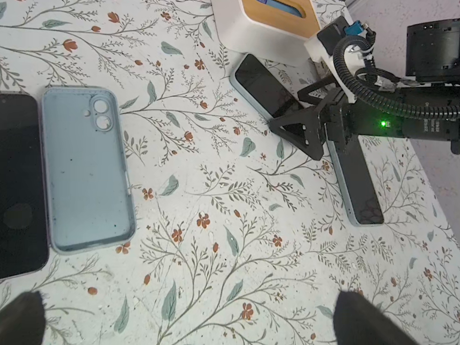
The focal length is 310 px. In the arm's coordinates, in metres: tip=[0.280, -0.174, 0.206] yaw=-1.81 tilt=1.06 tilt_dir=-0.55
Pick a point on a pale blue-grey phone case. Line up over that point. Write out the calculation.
Pale blue-grey phone case: at (87, 180)
Spot straight below the gripper: (75, 313)
Gap right in the image ≈ -0.008 m (measured parallel to the ground, though from here the point appears right of the landing spot)
Gap up in the image ≈ 0.102 m
Image right, in the arm's axes = (cos(yaw), sin(yaw)) = (cos(-1.81), sin(-1.81)) = (-0.237, -0.972)
Image up, in the arm's axes = (-sin(yaw), cos(yaw)) = (0.972, -0.237)
Move = gap right · image right + gap up · image up = -0.008 · (-0.237, -0.972) + 0.102 · (0.972, -0.237) = (0.101, -0.016) m
Target = tip + move = (0.280, -0.174) + (0.101, -0.016) = (0.381, -0.190) m
Length of the move = √(0.101² + (-0.016)²) = 0.102 m
Lined up before the move (within 0.02 m)? 0.102 ≥ 0.02, so no
